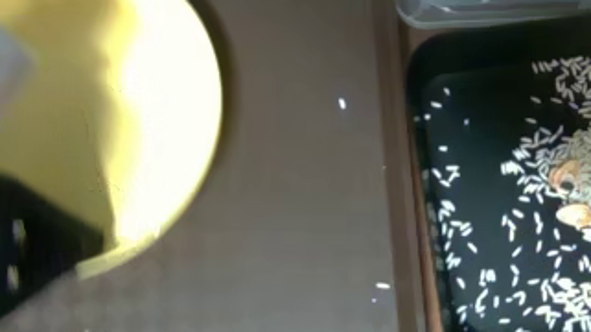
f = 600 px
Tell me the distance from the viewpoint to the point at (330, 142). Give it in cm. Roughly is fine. 34 centimetres.
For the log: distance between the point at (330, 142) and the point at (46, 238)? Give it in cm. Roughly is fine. 15 centimetres.
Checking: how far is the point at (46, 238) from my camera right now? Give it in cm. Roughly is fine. 30 centimetres.
